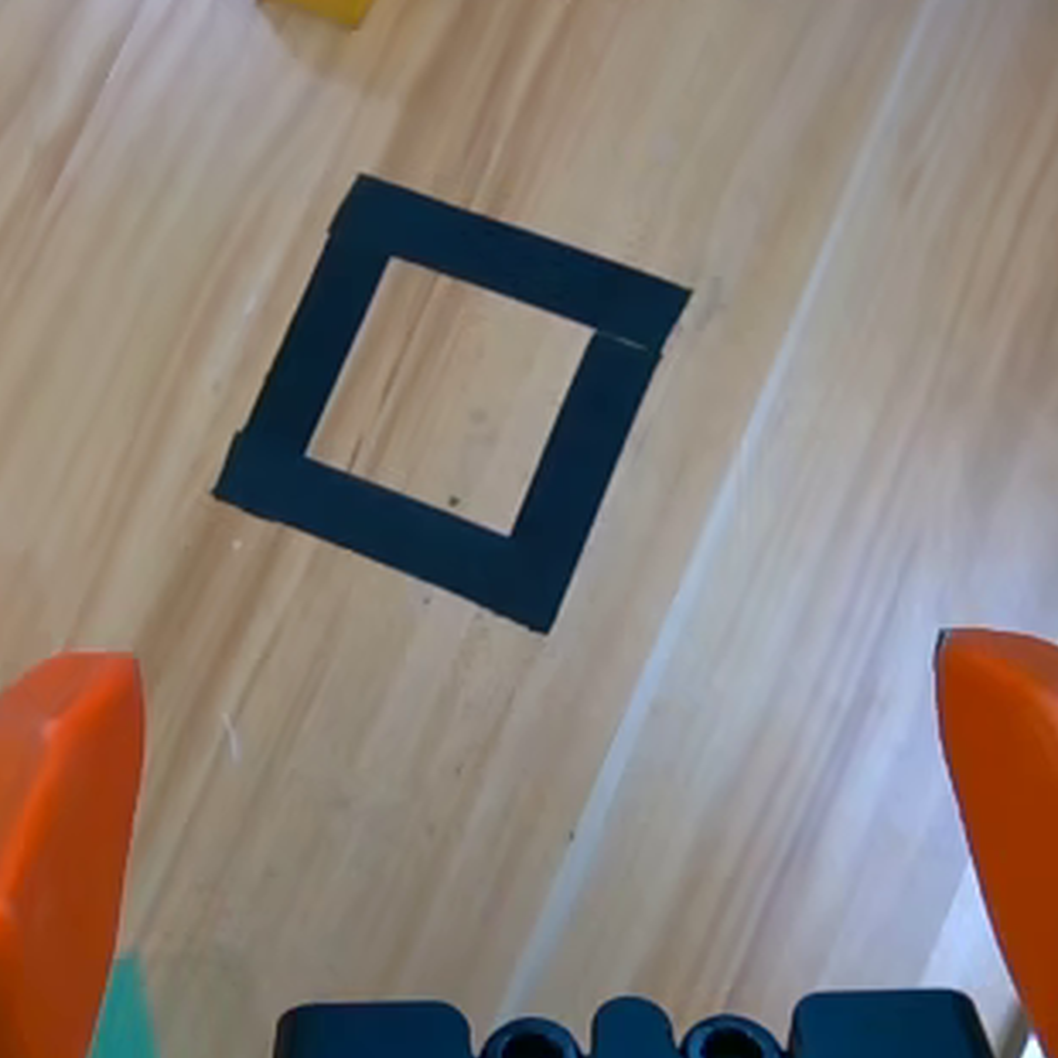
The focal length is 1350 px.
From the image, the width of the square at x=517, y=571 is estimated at 4.0in.
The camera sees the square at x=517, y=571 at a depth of 14.2in.
